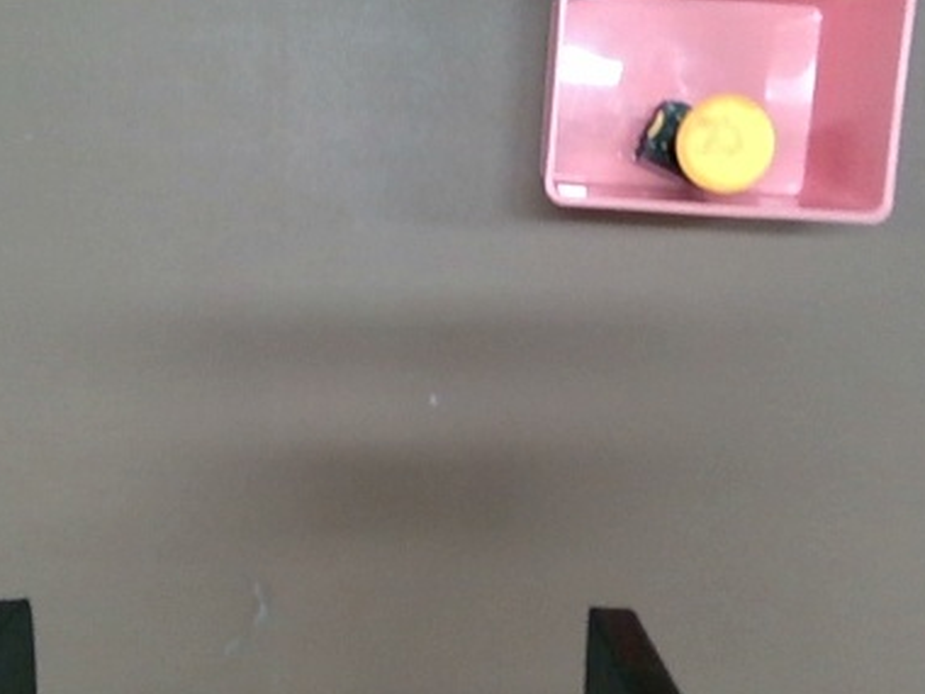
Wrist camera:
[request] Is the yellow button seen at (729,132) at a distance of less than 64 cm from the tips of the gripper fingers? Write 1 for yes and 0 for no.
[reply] 1
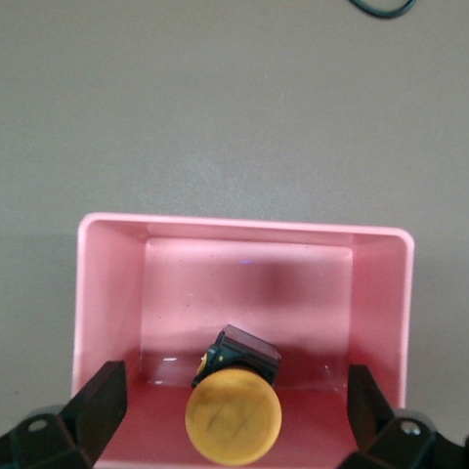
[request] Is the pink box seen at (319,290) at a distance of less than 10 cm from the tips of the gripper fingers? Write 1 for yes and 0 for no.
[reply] 1
